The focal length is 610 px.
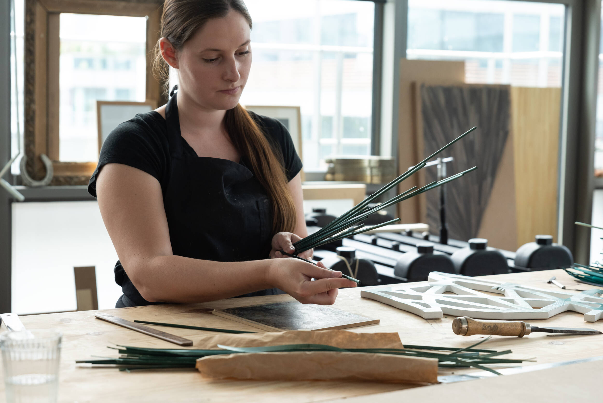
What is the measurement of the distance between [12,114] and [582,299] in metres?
3.20

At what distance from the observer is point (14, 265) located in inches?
140

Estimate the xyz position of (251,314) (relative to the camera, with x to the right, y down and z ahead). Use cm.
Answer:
(-11, 25, 132)

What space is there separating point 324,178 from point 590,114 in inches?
87.6

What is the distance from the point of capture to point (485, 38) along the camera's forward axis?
478 centimetres

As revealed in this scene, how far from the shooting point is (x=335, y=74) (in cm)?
442

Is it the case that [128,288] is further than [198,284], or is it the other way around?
[128,288]

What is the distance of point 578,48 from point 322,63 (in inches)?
83.9

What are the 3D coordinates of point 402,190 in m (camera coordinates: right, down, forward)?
(0.74, -0.08, 4.43)

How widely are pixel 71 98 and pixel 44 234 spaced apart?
831 millimetres

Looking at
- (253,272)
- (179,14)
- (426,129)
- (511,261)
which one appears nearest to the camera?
(253,272)

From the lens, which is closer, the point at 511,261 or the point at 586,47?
the point at 511,261

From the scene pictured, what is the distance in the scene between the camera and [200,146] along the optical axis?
1735 millimetres

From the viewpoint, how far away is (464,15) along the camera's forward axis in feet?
15.4

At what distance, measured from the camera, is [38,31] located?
138 inches

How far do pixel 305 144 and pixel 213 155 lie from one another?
267cm

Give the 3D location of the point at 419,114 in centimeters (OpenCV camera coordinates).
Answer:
(84, -62, 436)

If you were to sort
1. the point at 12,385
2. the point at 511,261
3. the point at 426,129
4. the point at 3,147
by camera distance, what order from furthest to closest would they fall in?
the point at 426,129 → the point at 3,147 → the point at 511,261 → the point at 12,385

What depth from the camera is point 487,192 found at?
15.1 ft

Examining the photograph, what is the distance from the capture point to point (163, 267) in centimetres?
142

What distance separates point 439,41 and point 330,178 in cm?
136

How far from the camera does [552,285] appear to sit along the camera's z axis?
5.49 feet
